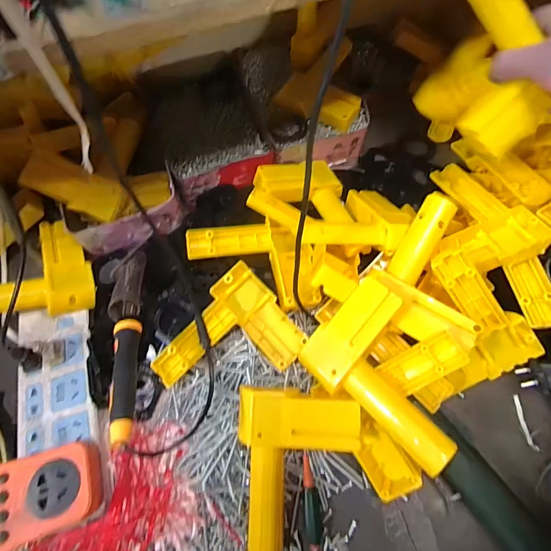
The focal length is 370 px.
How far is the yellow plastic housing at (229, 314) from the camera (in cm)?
39.1
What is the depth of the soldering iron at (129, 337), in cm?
35.7
